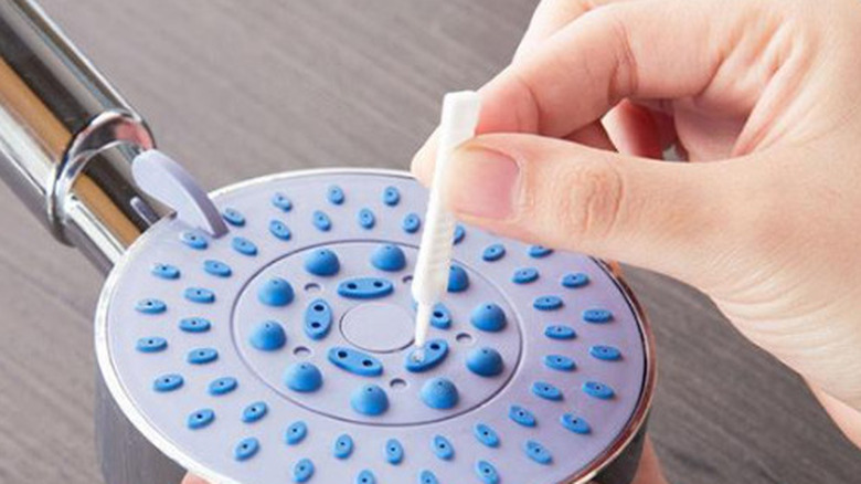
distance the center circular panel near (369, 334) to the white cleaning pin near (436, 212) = 0.029 metres
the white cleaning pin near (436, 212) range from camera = 0.403 metres
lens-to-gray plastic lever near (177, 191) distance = 0.434 metres
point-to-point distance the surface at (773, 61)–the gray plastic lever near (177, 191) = 0.124 metres
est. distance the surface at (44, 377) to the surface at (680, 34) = 0.167 metres
